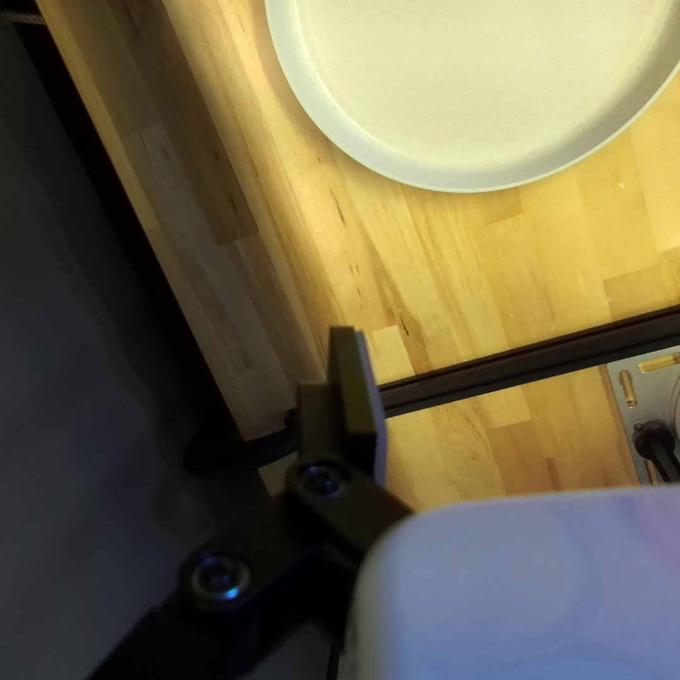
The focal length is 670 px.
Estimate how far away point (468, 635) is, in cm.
6.6
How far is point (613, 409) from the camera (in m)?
0.49
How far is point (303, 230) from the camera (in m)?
0.48
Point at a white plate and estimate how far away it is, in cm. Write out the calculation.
Location: (492, 102)
Edge pixels: (296, 96), (657, 96)
Span in pixels = 657 - 296 = 361 px
Real span ~ 21.4 cm
Distance = focal length * real span / span in pixels = 670 * 21.4 / 361 = 39.7 cm
